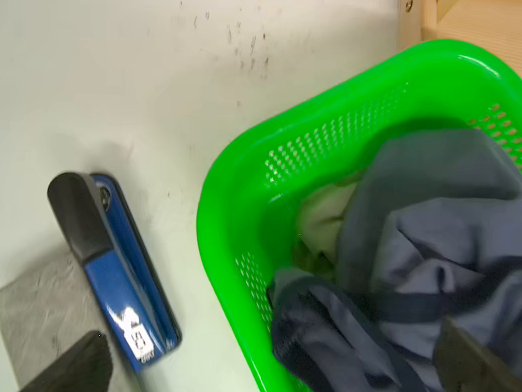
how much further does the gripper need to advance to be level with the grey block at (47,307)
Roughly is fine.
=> 11 centimetres
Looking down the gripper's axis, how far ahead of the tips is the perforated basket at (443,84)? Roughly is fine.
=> 21 centimetres
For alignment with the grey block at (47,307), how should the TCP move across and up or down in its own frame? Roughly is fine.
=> left 17 centimetres and down 11 centimetres
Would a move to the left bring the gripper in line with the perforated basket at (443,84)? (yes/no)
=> no
